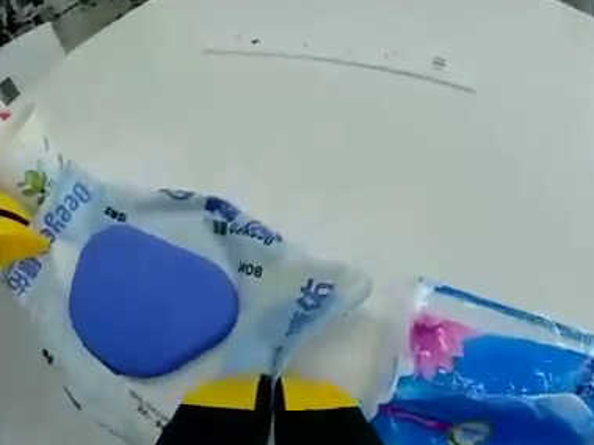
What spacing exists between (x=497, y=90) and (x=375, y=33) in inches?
5.89

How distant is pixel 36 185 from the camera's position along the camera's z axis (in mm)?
180

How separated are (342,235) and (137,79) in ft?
1.05

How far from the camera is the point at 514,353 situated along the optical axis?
0.11 m

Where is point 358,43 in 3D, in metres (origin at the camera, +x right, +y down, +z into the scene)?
(0.066, -0.184, 0.303)

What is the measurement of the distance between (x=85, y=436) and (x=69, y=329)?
0.06 m

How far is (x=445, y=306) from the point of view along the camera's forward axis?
0.467 feet

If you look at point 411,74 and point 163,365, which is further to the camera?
point 411,74

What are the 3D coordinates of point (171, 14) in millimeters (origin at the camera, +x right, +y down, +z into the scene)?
(-220, -385, 490)

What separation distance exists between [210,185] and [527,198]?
20.3 centimetres

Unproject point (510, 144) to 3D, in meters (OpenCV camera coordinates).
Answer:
(0.154, -0.055, 0.198)

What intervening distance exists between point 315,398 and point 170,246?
0.378ft

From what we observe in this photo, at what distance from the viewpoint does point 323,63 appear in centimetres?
28.2

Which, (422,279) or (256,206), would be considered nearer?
(422,279)

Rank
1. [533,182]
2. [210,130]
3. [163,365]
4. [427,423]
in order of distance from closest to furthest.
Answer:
[427,423] → [163,365] → [533,182] → [210,130]

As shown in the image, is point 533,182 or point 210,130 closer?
point 533,182

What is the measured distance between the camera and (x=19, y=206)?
167 mm

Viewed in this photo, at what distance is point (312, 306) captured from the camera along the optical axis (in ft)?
0.41

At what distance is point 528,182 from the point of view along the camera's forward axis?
0.18 meters

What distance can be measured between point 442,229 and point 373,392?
9.2cm

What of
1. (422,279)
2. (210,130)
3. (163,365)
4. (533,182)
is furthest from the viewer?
(210,130)

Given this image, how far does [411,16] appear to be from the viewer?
13.49 inches

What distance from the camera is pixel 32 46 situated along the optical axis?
125.4 cm
